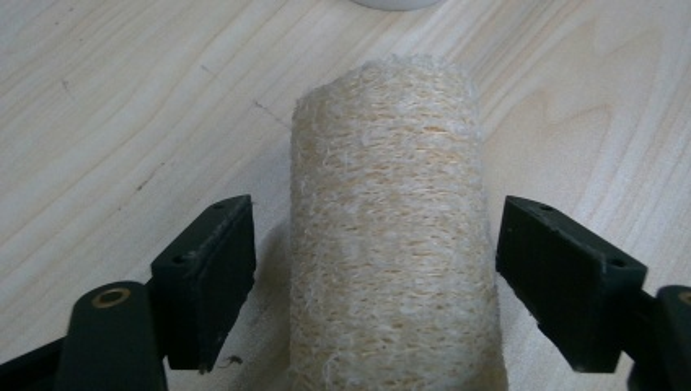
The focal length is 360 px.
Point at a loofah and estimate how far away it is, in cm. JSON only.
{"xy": [388, 237], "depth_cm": 6.7}
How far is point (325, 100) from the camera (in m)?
0.080
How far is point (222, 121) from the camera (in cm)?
12.5
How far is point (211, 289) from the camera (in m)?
0.067
